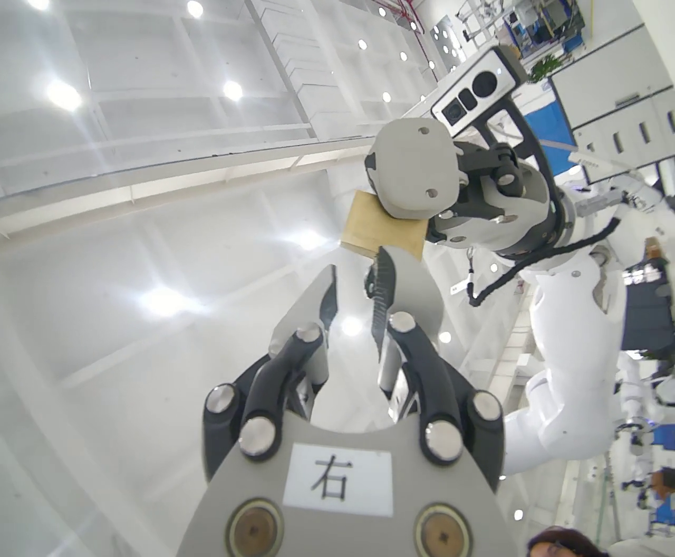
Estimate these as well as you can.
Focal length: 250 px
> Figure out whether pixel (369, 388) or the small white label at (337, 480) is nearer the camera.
the small white label at (337, 480)
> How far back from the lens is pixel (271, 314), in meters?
2.605 meters
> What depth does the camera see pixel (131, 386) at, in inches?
71.5 inches
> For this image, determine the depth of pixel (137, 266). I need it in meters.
2.016 meters
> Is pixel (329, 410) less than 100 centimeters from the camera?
no
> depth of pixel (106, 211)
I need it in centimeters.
183.0 centimeters
